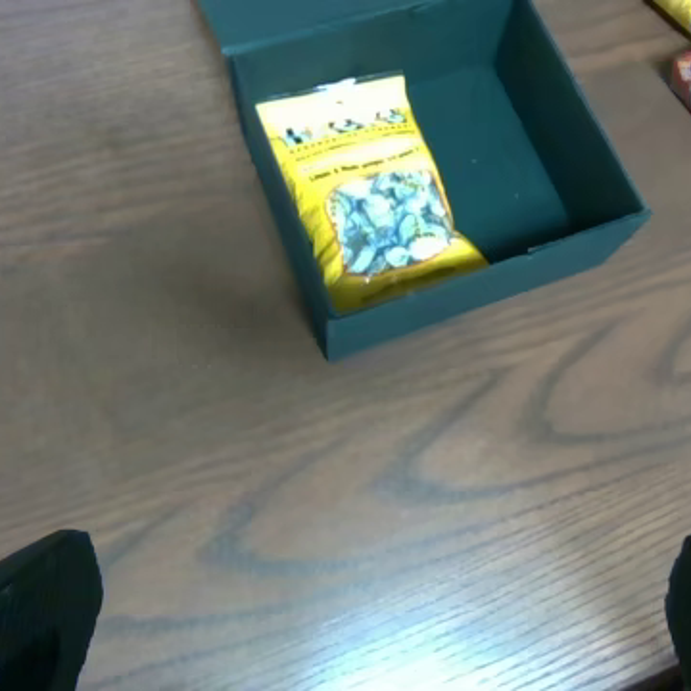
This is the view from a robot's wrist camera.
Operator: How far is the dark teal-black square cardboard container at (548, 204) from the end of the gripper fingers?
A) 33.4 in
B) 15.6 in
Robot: B
